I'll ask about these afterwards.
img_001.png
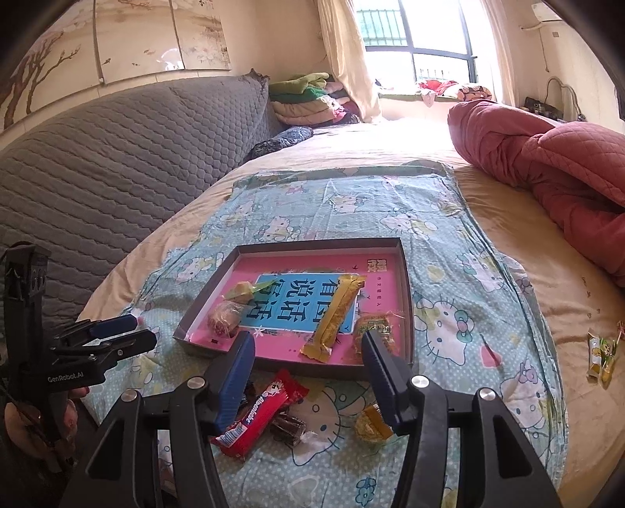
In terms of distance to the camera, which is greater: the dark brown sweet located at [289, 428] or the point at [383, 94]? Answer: the point at [383, 94]
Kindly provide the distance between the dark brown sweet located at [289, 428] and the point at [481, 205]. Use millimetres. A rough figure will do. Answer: 588 mm
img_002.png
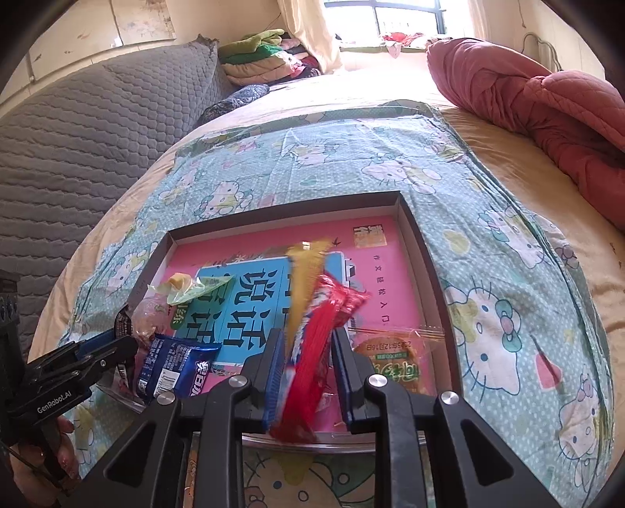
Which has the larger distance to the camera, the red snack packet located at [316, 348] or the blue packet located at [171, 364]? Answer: the blue packet
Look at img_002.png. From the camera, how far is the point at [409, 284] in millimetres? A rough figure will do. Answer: 190 mm
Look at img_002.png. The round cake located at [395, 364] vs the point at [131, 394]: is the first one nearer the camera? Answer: yes
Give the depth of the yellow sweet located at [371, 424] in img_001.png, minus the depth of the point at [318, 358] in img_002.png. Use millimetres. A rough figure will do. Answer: 75 mm
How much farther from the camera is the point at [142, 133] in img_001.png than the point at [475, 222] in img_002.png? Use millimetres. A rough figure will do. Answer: 385 mm
